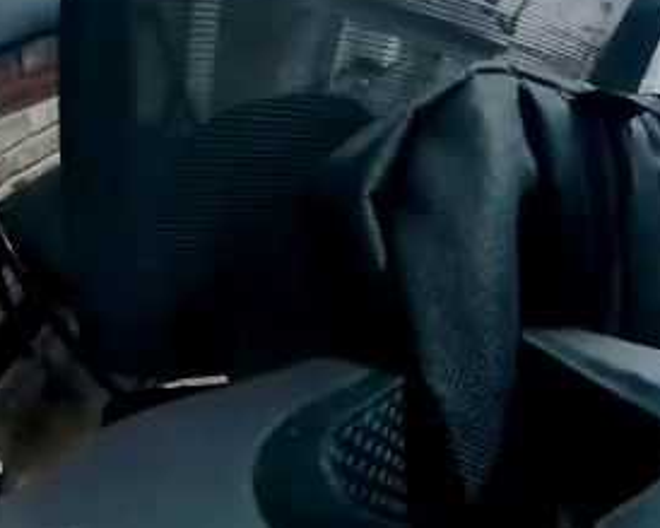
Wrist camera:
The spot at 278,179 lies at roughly 25.6 cm from the camera.
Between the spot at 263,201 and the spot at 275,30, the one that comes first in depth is the spot at 275,30.
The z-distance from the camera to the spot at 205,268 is 28.3 cm.
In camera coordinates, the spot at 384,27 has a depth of 21.0 cm.
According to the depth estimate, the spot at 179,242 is 26.9 cm from the camera.
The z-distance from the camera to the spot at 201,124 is 22.8 cm.
